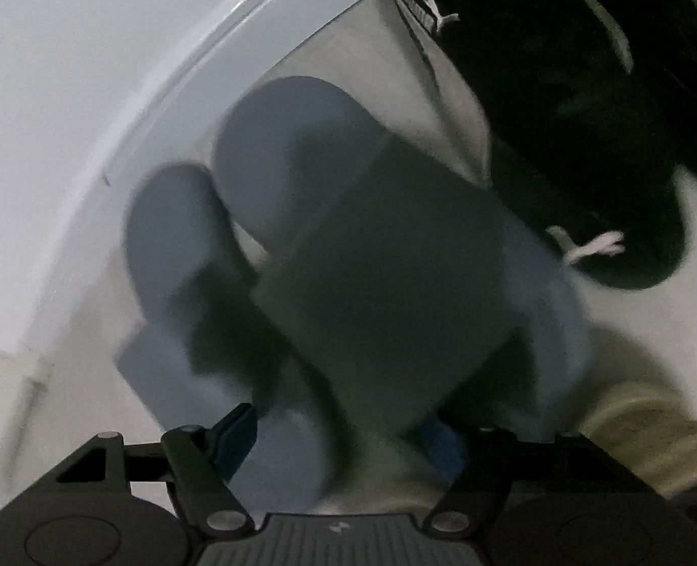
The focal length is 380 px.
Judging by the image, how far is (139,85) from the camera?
217 mm

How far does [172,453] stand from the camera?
0.071m

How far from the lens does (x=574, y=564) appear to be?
0.121ft

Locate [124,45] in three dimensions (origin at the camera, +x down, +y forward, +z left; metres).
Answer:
(-0.165, 0.185, 0.150)

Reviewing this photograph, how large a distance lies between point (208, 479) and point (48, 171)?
0.313 meters

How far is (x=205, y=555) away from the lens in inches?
1.63

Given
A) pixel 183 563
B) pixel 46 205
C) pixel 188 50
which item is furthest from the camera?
pixel 46 205

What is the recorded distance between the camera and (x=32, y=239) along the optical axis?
0.914 ft

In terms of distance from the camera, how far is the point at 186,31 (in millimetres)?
199

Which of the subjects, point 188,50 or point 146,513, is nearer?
point 146,513

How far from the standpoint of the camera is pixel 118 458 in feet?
0.213

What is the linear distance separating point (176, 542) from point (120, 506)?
1.5cm

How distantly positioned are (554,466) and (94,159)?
1.127ft

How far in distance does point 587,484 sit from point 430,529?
0.033m

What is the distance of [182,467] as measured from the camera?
2.61 inches

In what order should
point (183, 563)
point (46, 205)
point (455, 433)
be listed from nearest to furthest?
point (183, 563)
point (455, 433)
point (46, 205)

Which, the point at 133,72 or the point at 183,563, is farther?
the point at 133,72

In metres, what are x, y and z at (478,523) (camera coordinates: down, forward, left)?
(0.038, 0.049, -0.021)

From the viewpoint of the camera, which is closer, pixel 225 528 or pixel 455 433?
pixel 225 528

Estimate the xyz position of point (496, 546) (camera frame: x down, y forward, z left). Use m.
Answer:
(0.039, 0.044, -0.023)

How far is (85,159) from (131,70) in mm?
89

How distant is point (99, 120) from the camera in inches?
8.84
